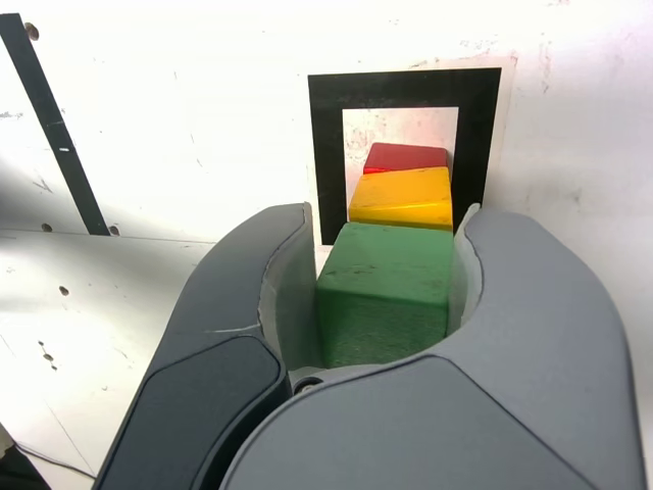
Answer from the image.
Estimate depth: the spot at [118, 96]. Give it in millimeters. 245 millimeters
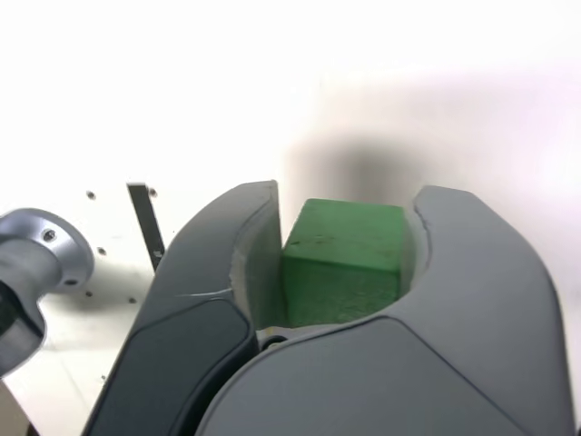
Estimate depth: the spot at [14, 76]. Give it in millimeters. 296 millimeters
